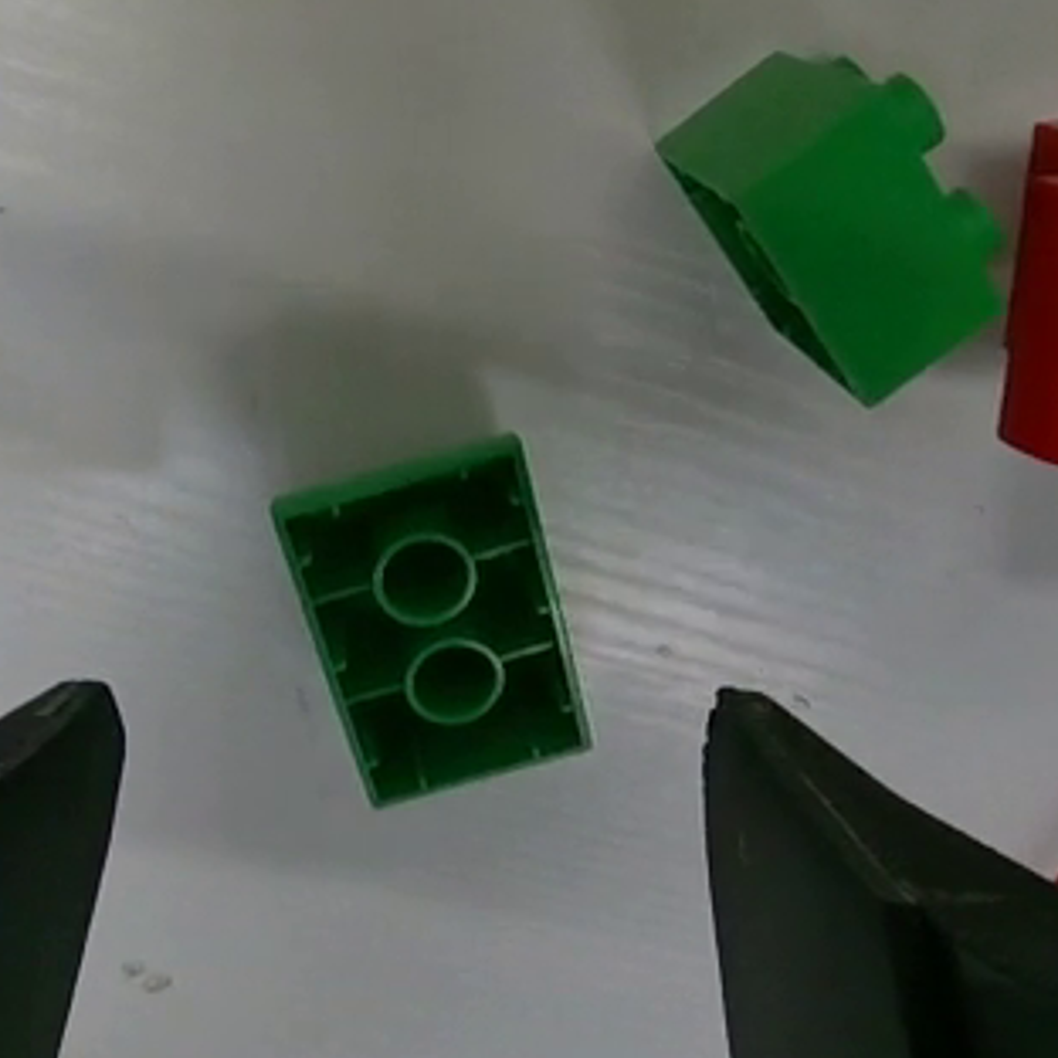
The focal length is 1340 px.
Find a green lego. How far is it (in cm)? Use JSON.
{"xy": [801, 167], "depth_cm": 14.2}
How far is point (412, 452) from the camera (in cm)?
18.4
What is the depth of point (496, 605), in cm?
17.6
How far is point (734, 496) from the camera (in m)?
0.193
